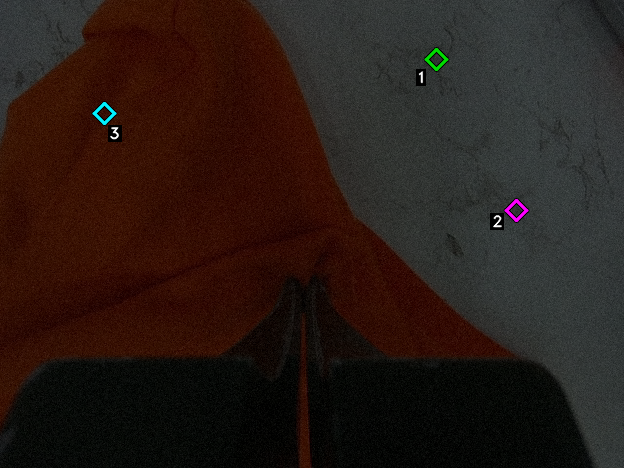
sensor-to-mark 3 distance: 6.1 inches
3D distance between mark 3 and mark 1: 5.8 inches
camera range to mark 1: 6.8 inches
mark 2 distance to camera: 6.9 inches
